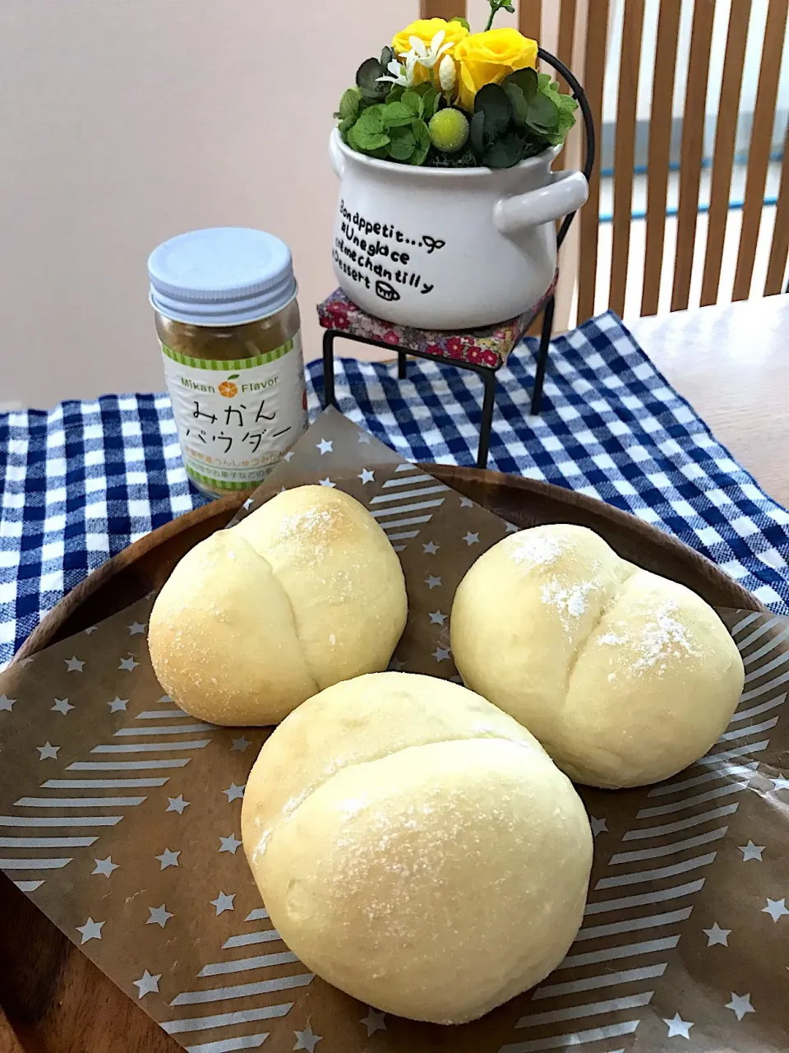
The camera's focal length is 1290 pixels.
Q: Tell me how far into the scene the white ceramic pot sits, measured from the camera. I need it in cm. Tell me briefly.
A: Roughly 44.4 centimetres from the viewpoint.
Q: please estimate depth for the pot handle near (542, 202)
I need it in cm. Tell me briefly.
A: It's 43.7 centimetres away.
Q: The round bread roll near (417, 846) is how far from the camera, in cm? Tell me briefly.
A: Close to 32.7 centimetres.
Q: For this image, determine the depth of the glass jar. I need it in cm. Tell me briefly.
A: 44.2 centimetres, roughly.
Q: How far back from the lens is the jar label, in cm? Tell me briefly.
A: Around 45.1 centimetres.
